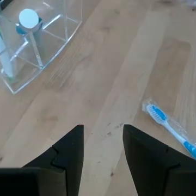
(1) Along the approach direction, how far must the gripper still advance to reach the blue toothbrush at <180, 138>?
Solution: 10.1 centimeters
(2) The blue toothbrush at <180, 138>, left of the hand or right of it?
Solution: Right
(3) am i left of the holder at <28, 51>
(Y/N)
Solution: N
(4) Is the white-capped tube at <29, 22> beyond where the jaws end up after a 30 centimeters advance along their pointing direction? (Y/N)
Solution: N
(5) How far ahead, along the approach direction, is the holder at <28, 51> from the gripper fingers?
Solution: 20.4 centimeters
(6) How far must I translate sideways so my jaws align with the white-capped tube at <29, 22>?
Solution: 7.9 centimeters to the left
